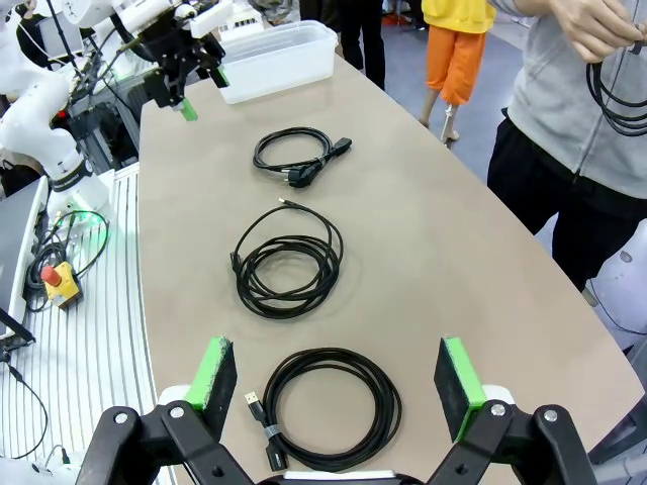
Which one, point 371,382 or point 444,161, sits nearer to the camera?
point 371,382

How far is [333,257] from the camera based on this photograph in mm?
523

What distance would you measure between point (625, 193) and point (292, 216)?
2.081 ft

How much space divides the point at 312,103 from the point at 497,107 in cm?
210.2

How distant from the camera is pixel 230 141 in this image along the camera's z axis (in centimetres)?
74.7

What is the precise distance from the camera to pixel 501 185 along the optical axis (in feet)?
2.633

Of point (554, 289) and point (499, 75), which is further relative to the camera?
point (499, 75)

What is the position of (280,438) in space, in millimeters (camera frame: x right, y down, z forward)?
(-51, 208, 369)

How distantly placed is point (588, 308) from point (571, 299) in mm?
32

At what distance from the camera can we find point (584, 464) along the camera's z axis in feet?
0.220

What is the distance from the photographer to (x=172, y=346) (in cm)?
46.6

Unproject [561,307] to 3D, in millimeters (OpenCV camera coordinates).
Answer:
(332, 80, 439)

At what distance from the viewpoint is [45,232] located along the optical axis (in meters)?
0.849

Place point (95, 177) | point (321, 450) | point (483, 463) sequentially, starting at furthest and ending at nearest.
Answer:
point (95, 177) → point (321, 450) → point (483, 463)

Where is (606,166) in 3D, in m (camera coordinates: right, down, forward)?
(0.517, -0.157, 0.523)

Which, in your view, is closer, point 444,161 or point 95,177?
point 444,161

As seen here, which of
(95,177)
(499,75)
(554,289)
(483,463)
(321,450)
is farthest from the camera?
(499,75)

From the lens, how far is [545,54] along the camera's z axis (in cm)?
48.8

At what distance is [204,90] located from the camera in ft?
3.064

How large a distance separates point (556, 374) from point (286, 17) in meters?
2.754

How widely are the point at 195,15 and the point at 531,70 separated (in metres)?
0.572

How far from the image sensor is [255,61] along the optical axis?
0.763 m

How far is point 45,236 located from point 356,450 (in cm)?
100.0
